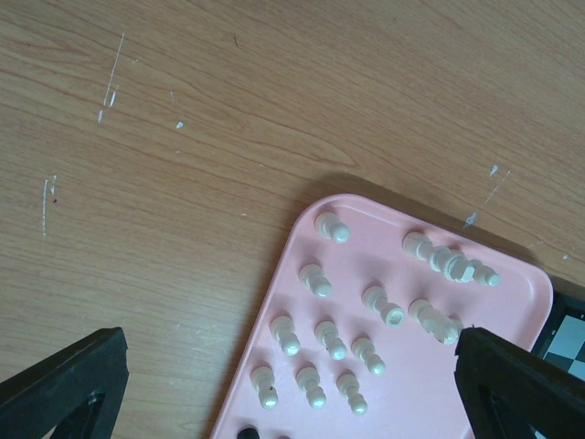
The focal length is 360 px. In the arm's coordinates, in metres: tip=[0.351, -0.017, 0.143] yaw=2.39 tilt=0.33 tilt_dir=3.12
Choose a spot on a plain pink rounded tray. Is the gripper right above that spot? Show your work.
Plain pink rounded tray: pixel (413, 400)
Going straight down, the gripper lands at: (238, 234)
Gap right in the picture ~ 0.132 m
Gap up in the picture ~ -0.142 m
Picture right, in the arm's axes = (cos(yaw), sin(yaw)) = (cos(2.39), sin(2.39)) = (-0.731, 0.683)
Picture up, in the arm's axes = (-sin(yaw), cos(yaw)) = (-0.683, -0.731)
Move = gap right * picture right + gap up * picture up = 0.132 * (-0.731, 0.683) + (-0.142) * (-0.683, -0.731) = (0.000, 0.194) m
New position = tip + move = (0.351, -0.017) + (0.000, 0.194) = (0.351, 0.177) m
Distance to move = sqrt(0.000**2 + 0.194**2) = 0.194 m
Lined up (within 0.02 m)? 0.194 >= 0.02, so no
